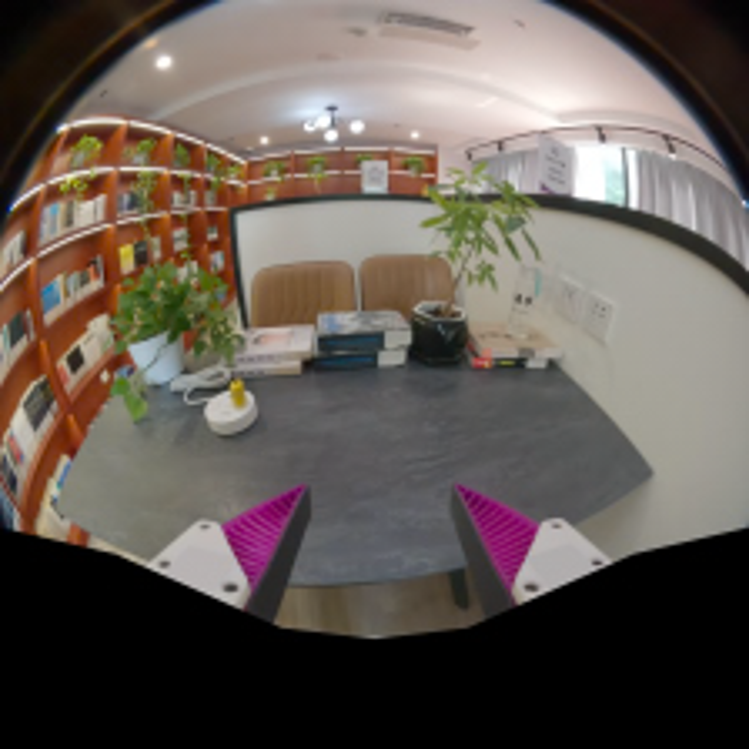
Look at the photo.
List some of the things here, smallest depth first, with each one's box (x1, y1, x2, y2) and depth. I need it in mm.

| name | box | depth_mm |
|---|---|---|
| white round device | [204, 391, 257, 435] | 457 |
| small yellow object | [231, 378, 247, 408] | 473 |
| white wall socket | [582, 291, 615, 344] | 489 |
| green potted plant | [110, 251, 244, 421] | 507 |
| white plant pot | [127, 331, 184, 385] | 565 |
| white wall socket | [555, 274, 585, 324] | 584 |
| book | [318, 311, 411, 351] | 626 |
| black plant pot | [411, 301, 468, 364] | 630 |
| book | [314, 348, 408, 371] | 652 |
| book | [234, 324, 314, 364] | 657 |
| book | [468, 321, 562, 358] | 670 |
| brown chair | [251, 261, 358, 328] | 1061 |
| brown chair | [358, 254, 455, 321] | 1198 |
| green potted plant | [308, 154, 328, 191] | 3797 |
| green potted plant | [401, 157, 425, 177] | 3902 |

